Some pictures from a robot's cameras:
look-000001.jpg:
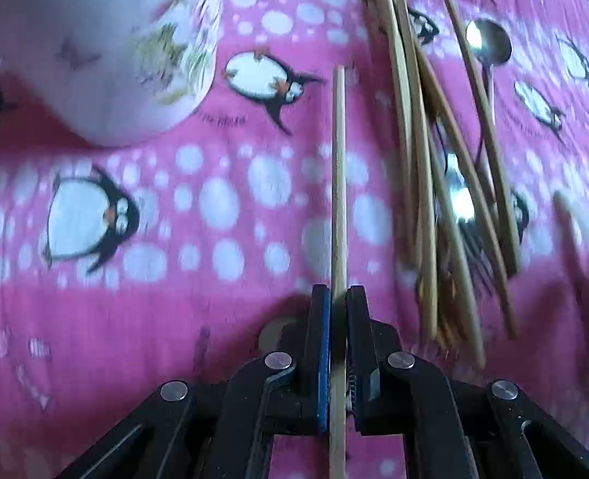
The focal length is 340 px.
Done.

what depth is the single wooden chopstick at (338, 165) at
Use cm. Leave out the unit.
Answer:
13.8
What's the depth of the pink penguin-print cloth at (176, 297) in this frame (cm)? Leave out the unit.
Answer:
12.4
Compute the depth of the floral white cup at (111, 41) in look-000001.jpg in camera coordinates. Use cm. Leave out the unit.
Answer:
8.1
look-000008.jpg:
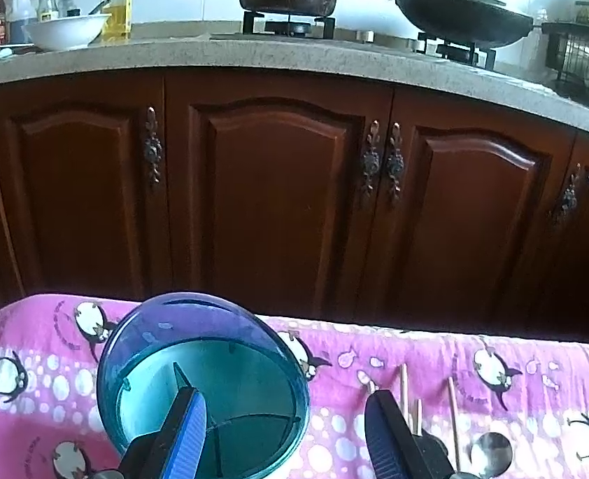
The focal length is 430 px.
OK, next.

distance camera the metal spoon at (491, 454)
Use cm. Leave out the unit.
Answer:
32.0
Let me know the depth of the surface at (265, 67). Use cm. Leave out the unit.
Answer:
69.9
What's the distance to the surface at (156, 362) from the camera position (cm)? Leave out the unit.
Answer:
26.0
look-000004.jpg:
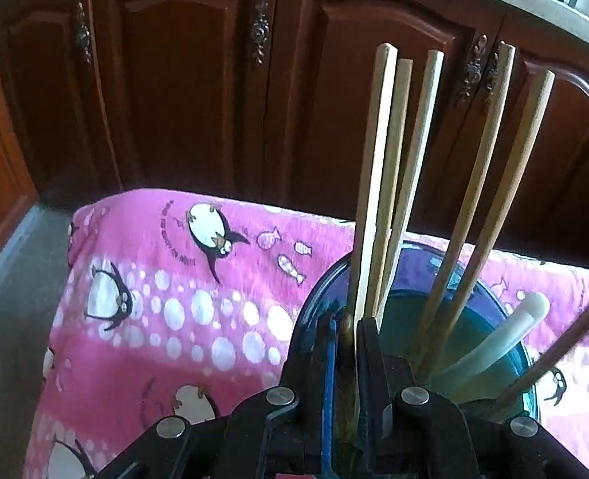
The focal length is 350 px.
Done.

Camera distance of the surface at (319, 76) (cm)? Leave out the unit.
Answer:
61.6
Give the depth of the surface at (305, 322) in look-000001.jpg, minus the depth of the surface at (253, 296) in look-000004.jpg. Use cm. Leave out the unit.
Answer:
-16.2
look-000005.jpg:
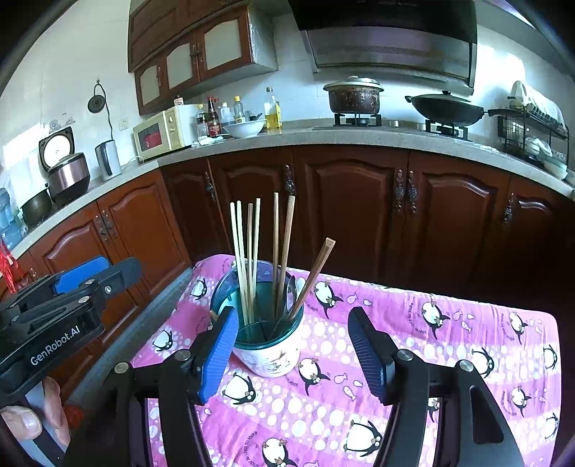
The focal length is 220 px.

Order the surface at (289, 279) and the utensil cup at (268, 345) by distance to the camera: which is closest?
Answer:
utensil cup at (268, 345)
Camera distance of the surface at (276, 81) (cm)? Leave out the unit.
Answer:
103.1
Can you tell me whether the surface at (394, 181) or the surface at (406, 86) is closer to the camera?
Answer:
surface at (394, 181)
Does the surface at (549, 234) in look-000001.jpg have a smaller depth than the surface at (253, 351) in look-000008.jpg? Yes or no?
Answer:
Yes.
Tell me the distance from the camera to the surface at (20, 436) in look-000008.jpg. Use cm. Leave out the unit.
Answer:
28.5
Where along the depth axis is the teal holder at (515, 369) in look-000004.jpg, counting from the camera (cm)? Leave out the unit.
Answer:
14.1
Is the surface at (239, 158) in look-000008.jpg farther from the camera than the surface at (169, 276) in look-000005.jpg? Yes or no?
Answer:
No.
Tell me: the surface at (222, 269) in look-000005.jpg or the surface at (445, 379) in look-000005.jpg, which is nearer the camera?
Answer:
surface at (445, 379) in look-000005.jpg
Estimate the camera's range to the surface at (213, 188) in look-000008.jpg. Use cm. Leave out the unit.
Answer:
80.3
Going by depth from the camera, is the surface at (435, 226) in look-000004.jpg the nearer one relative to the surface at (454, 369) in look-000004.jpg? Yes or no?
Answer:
No.
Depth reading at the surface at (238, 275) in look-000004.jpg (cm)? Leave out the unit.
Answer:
26.6
